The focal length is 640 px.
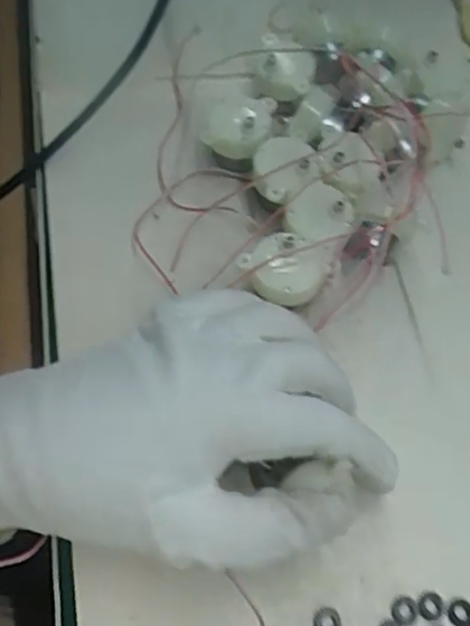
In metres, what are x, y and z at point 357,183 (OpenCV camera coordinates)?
(0.059, -0.061, 0.305)

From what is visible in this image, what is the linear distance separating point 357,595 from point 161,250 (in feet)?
0.57

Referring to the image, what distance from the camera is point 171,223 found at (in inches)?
12.64

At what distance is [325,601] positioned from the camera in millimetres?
238

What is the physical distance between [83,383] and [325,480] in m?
0.09

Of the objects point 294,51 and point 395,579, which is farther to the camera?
point 294,51

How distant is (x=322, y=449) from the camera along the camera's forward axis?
22.2cm

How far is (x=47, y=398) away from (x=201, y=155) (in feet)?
0.51

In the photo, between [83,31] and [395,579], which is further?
[83,31]

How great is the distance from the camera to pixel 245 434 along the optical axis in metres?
0.22

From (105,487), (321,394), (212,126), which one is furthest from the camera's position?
(212,126)

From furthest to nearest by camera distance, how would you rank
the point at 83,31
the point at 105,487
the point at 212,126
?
the point at 83,31
the point at 212,126
the point at 105,487

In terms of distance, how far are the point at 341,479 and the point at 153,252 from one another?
0.466ft

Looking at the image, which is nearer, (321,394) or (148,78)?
(321,394)

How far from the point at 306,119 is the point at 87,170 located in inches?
4.36

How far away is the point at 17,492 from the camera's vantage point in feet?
0.71

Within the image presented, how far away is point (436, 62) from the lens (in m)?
0.36

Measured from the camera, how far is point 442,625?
0.23m

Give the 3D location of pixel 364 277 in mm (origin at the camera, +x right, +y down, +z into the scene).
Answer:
(60, -16, 293)

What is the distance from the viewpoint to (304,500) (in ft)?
0.71

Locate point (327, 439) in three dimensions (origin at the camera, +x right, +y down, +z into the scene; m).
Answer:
(0.033, 0.045, 0.224)

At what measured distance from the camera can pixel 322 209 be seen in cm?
29.7

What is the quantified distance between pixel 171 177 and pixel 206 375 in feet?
0.44
